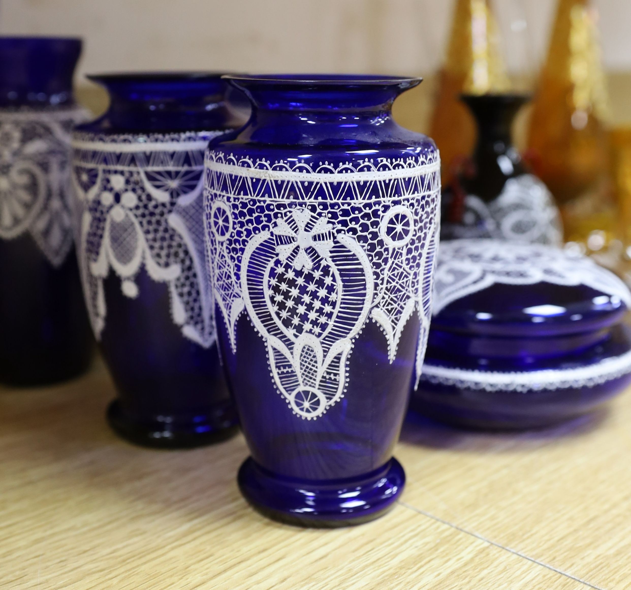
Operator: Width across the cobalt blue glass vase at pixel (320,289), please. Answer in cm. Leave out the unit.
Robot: 9
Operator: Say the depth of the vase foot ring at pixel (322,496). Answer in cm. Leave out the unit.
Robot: 55
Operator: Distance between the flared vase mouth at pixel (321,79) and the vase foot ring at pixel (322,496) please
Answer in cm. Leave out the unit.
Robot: 19
